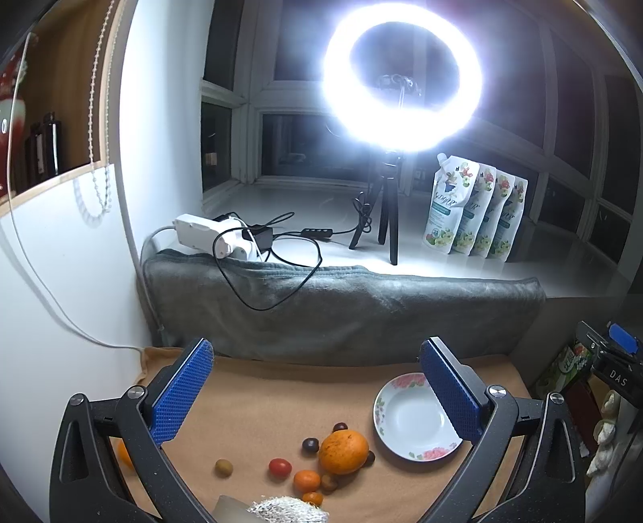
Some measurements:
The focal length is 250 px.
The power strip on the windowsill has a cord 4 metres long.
How far into the scene is the tripod at pixel (392,209), counting from the camera, in cm? Tell me briefly.
Answer: Around 42.7 centimeters.
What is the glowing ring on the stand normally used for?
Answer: Lighting
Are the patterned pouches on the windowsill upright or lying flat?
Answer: They are upright.
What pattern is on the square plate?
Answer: The plate is round, with a floral pattern.
Which is further off, the red tomato at pixel (280,467) or the white flowered plate at pixel (410,423)? Tell me briefly.
Answer: The white flowered plate is deeper.
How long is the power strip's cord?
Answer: 4 metres
